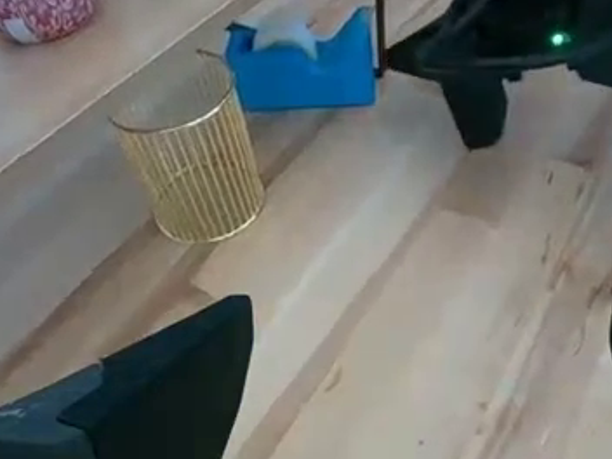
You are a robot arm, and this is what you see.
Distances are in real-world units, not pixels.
If I drew a straight line from pixel column 150, row 127 to pixel column 117, row 200, how long would it be?
4.5 in.
Pixel column 365, row 21 is less than 40 in from camera, true?
Yes.
Range to pixel column 487, row 79?
13.3 in.
Estimate the distance from the camera to pixel column 339, row 442.
12.0 in.
